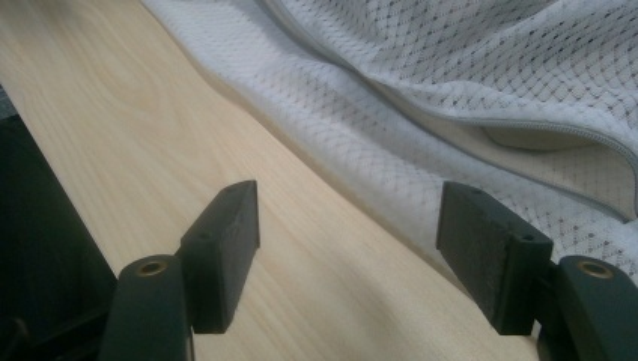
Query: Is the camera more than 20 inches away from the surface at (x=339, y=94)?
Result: No.
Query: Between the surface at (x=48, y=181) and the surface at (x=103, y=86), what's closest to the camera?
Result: The surface at (x=48, y=181).
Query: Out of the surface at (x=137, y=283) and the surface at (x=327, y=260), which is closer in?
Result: The surface at (x=137, y=283).
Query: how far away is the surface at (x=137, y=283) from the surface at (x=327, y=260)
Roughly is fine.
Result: 4 inches.
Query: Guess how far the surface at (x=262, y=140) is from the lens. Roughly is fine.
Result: 7 inches.
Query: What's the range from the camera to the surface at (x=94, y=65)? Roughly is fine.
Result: 9 inches.
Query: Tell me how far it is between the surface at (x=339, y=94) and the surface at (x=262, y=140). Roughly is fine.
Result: 2 inches.
